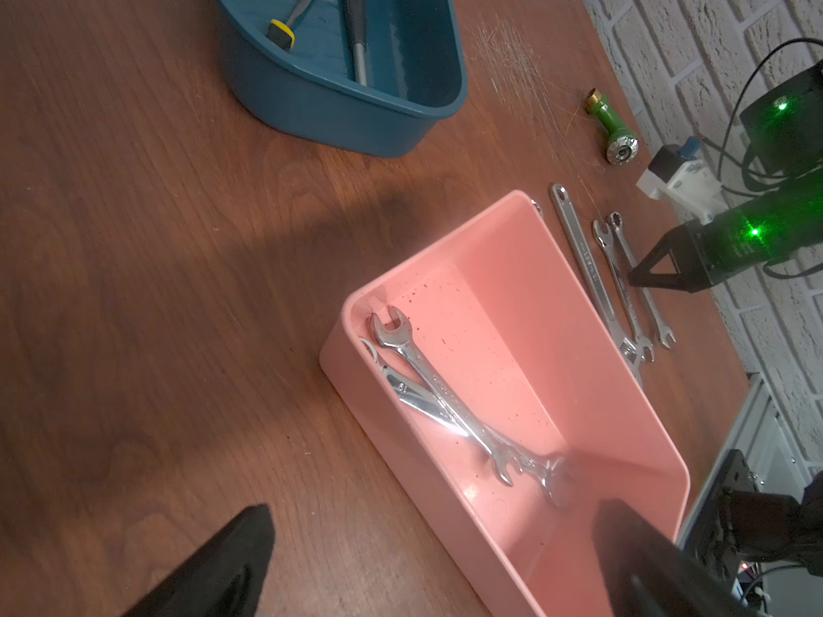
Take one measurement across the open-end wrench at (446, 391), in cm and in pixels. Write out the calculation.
True span ≈ 14.4 cm
Endpoints: (391, 329), (518, 471)
Span in pixels = √((518 − 391)² + (471 − 329)²) = 191 px
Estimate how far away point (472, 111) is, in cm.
35.1
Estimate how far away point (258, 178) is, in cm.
22.0
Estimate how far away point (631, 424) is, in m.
0.26
